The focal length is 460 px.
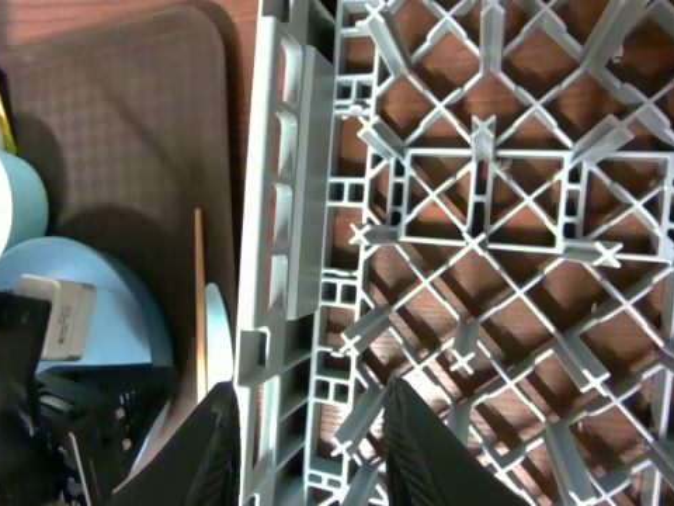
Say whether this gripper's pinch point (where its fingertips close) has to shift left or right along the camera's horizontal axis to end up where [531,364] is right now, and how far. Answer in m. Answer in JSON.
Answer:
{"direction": "right", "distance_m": 0.117}

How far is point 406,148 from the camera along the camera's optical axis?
290mm

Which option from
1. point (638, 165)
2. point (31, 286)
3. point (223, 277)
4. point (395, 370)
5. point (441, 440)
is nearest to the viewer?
point (441, 440)

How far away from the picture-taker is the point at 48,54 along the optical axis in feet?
1.291

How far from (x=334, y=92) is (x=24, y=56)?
0.313 meters

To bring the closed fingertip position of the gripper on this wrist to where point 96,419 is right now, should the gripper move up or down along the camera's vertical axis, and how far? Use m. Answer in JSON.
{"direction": "down", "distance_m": 0.050}

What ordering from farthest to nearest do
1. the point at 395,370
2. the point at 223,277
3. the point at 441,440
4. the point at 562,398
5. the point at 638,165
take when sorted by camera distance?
the point at 223,277 → the point at 395,370 → the point at 562,398 → the point at 638,165 → the point at 441,440

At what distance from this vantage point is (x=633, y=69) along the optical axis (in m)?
0.259

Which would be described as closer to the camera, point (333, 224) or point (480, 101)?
point (480, 101)

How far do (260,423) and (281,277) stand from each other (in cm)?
8.4

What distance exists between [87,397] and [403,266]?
0.662 feet

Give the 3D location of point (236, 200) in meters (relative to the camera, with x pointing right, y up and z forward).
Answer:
(-0.076, 0.040, 0.341)

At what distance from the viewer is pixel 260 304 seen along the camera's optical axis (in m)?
0.238

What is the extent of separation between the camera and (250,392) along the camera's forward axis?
0.777 feet

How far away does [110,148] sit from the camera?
0.375 metres

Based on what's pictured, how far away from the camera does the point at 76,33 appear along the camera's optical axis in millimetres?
382

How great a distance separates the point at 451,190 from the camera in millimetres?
285

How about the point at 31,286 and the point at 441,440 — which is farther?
the point at 31,286

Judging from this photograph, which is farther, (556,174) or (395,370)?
(395,370)

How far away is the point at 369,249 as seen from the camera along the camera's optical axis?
29.8cm

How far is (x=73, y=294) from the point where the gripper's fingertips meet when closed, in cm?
19.6

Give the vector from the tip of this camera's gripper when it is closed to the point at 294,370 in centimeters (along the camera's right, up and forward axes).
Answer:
(-2.3, -4.1, 19.8)

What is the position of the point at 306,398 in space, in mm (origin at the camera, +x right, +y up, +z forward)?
(-21, -99, 309)

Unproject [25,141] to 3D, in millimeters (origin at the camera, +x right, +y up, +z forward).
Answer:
(-288, 103, 406)

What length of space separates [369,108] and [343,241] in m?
0.089

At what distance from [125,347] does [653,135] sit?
37.6 centimetres

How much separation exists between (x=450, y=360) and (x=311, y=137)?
0.546ft
